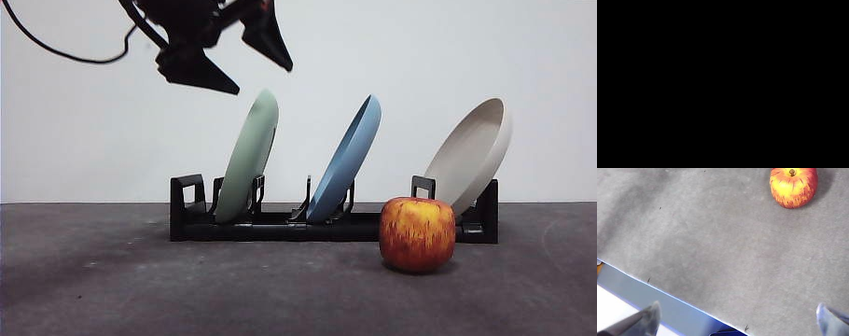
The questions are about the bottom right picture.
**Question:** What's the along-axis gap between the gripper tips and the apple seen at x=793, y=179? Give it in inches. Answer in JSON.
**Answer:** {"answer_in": 9}

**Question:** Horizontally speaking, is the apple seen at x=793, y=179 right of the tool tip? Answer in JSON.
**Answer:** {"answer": true}

